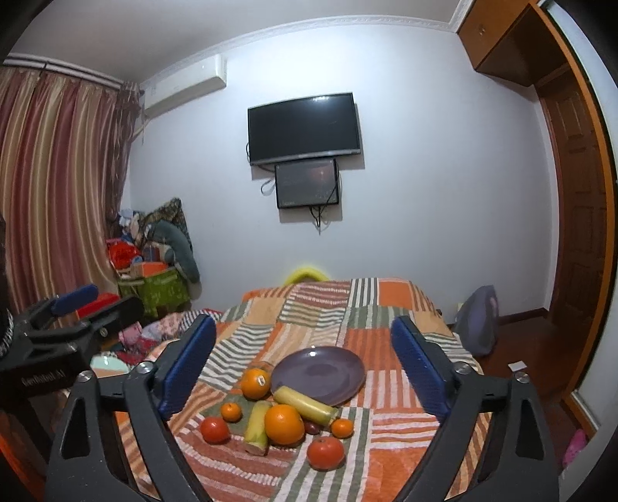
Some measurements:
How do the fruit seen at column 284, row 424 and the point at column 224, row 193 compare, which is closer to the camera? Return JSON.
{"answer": "fruit seen at column 284, row 424"}

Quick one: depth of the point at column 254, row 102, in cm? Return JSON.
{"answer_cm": 147}

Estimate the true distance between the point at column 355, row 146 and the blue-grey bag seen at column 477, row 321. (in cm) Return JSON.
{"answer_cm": 134}

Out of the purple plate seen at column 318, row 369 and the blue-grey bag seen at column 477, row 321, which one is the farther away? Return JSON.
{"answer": "blue-grey bag"}

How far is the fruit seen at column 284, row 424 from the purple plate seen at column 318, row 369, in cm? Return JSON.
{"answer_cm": 20}

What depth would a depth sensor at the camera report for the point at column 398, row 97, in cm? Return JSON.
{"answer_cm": 126}

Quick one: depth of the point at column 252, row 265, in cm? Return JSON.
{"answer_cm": 170}

